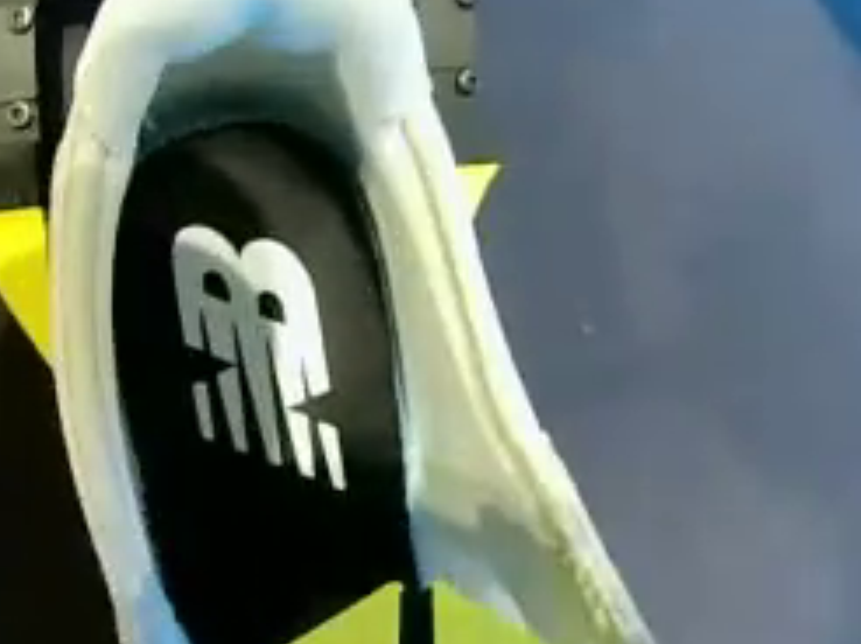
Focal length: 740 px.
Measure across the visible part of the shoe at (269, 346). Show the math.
True size ≈ 7.1 cm
Edge pixels: (59, 405), (484, 287)
Size in pixels = sqrt((484 - 59)^2 + (405 - 287)^2) = 441 px
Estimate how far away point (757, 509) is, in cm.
25.1
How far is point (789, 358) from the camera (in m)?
0.265
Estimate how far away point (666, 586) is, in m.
0.232
